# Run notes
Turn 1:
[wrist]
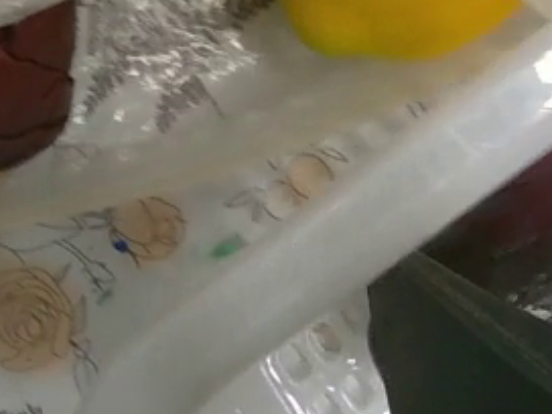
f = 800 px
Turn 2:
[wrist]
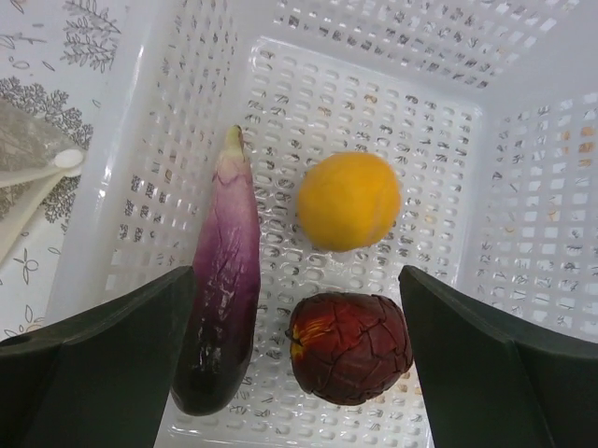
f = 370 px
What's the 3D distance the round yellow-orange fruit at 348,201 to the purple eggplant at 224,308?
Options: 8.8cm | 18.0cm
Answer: 8.8cm
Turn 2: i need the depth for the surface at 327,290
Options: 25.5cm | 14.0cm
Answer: 25.5cm
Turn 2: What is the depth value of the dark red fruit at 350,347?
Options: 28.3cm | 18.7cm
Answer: 18.7cm
